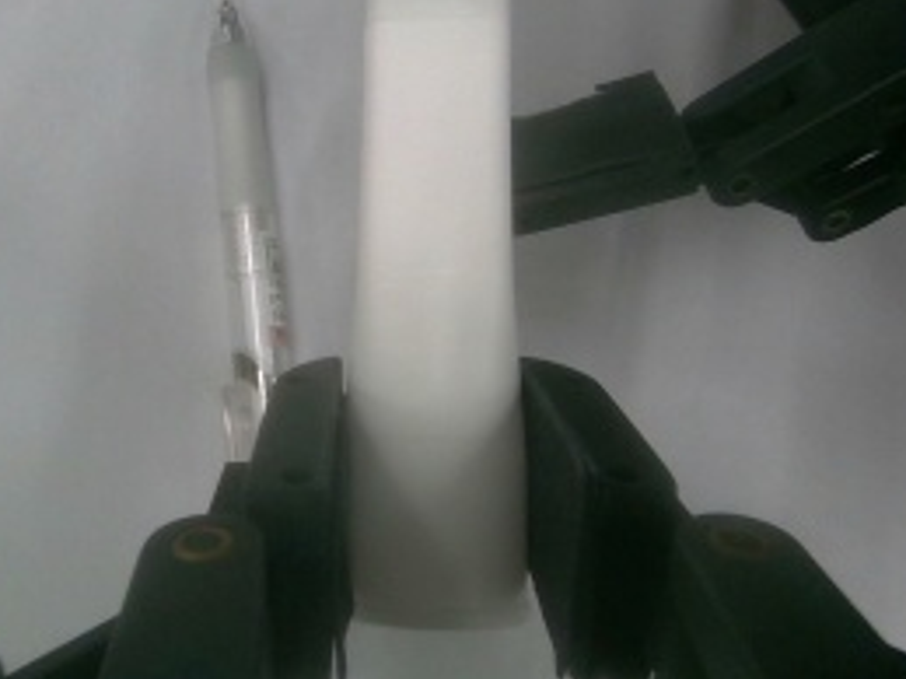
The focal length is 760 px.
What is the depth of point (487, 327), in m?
0.084
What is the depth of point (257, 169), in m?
0.163
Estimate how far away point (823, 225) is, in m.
0.132
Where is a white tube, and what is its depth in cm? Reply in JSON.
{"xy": [435, 386], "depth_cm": 8.3}
